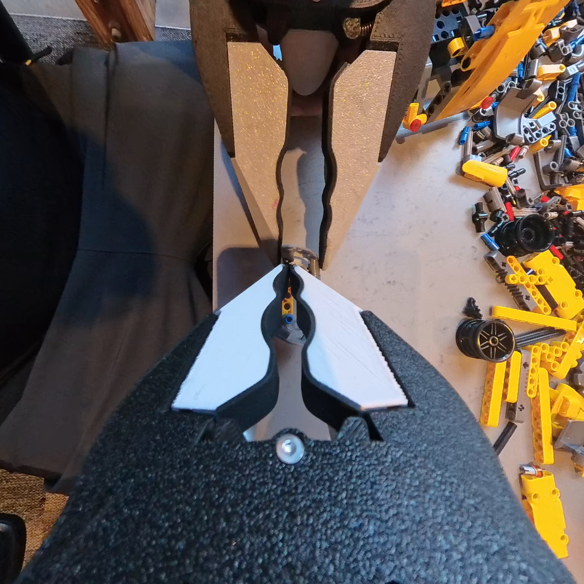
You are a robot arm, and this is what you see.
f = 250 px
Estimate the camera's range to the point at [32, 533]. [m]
approximately 0.724m
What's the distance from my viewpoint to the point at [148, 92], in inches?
approximately 10.2in
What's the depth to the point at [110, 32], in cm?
approximately 82.3cm
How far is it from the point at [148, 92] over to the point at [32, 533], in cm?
approximately 120.5cm
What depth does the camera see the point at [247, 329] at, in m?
approximately 0.089m
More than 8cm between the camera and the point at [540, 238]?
yes
